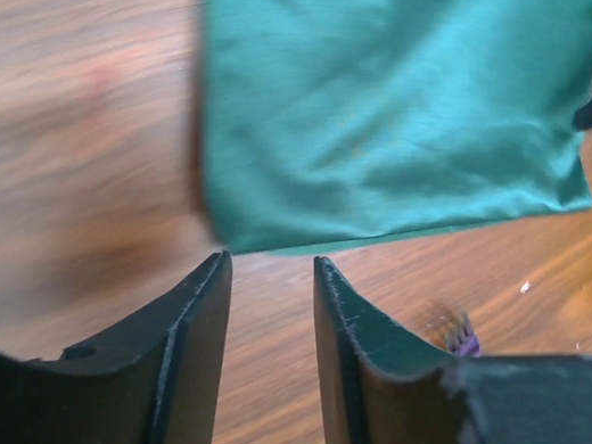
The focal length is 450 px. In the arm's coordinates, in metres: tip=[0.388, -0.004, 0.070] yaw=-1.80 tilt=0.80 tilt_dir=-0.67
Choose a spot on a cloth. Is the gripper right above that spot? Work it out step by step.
Cloth: at (400, 58)
Spot straight below the gripper: (225, 229)
Gap right in the picture: about 0.094 m
Gap up in the picture: about 0.081 m
Picture right, in the arm's axes = (cos(yaw), sin(yaw)) = (cos(-1.80), sin(-1.80)) = (-0.227, -0.974)
Picture up, in the arm's axes = (-sin(yaw), cos(yaw)) = (0.974, -0.227)
Move = gap right * picture right + gap up * picture up = 0.094 * (-0.227, -0.974) + 0.081 * (0.974, -0.227) = (0.058, -0.110) m
Goal = tip + move = (0.388, -0.004) + (0.058, -0.110) = (0.446, -0.114) m
Length of the move = sqrt(0.058^2 + (-0.110)^2) = 0.124 m
Lined up (within 0.02 m)? 0.124 >= 0.02, so no
